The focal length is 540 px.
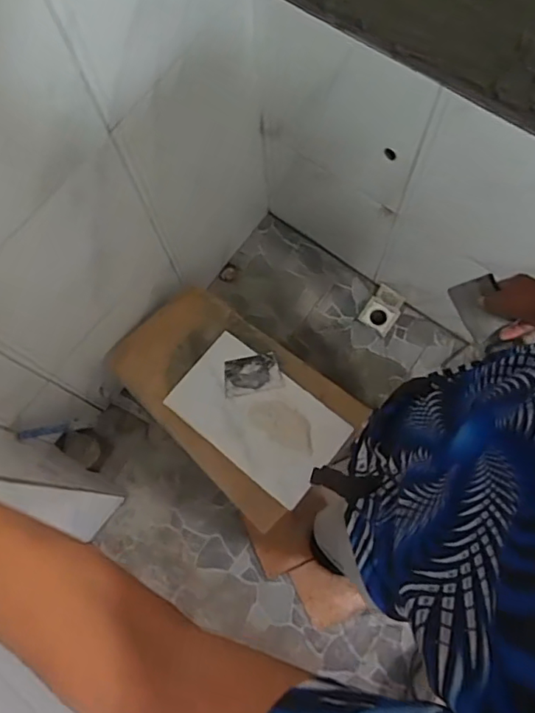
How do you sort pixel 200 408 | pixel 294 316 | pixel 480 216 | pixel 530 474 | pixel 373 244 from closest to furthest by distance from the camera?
pixel 530 474 < pixel 480 216 < pixel 200 408 < pixel 373 244 < pixel 294 316

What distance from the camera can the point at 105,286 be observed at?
3.771 ft

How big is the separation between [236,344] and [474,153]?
0.63 meters

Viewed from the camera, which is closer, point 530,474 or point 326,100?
point 530,474

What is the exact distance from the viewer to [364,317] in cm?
159.0

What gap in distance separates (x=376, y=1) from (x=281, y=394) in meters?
0.76

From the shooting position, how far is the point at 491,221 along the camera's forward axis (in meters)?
1.09

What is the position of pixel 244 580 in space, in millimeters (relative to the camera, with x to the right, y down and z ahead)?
(-57, 550, 1340)

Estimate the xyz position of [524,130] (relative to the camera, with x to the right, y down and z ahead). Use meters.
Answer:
(0.408, -0.359, 0.866)

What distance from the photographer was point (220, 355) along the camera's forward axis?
1.26 m

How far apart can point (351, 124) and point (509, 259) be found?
0.43m

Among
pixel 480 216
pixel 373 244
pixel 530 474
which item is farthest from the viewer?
pixel 373 244

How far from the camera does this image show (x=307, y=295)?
1.59 meters

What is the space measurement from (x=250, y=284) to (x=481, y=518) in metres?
1.29

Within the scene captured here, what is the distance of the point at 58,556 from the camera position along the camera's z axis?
0.33 meters

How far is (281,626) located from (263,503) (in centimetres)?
35.5

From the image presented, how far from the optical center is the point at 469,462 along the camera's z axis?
1.407 ft

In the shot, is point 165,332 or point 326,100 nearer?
point 326,100

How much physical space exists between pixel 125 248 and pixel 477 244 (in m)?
0.75

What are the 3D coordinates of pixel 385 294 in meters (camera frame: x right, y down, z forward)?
(0.335, -0.178, 1.555)

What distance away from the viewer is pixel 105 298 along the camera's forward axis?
3.812 ft

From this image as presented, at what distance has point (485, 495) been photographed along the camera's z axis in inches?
15.31

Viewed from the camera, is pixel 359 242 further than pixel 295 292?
No
